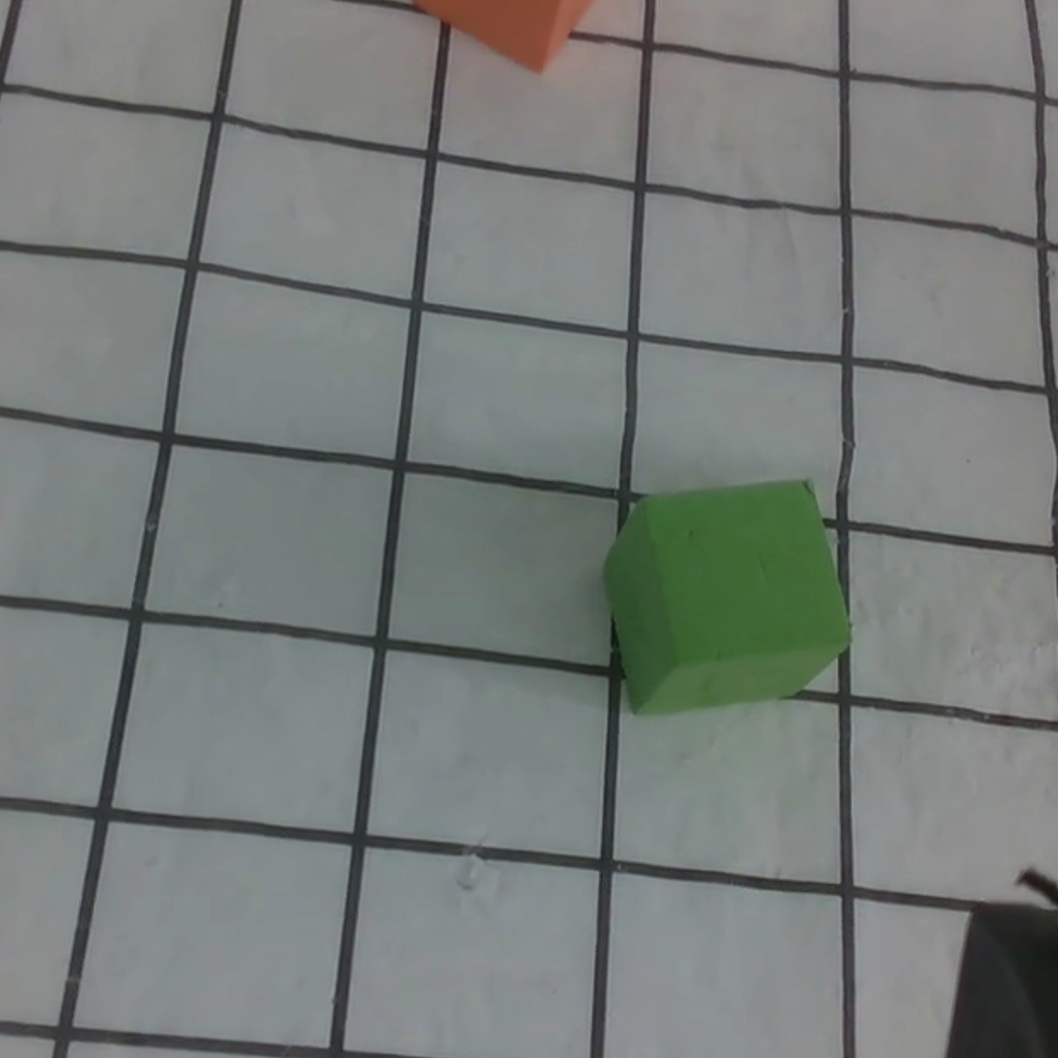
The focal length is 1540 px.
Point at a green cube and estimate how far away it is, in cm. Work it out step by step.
Position in the image: (724, 596)
Opposite edges: (612, 610), (837, 580)
Span in pixels = sqrt((837 - 612)^2 + (610 - 580)^2) = 227 px
Real span ≈ 4.5 cm
Distance from the camera = focal length * real span / span in pixels = 1540 * 4.5 / 227 = 30.5 cm
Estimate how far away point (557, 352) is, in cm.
33.8
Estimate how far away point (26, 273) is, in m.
0.325
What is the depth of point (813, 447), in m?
0.339
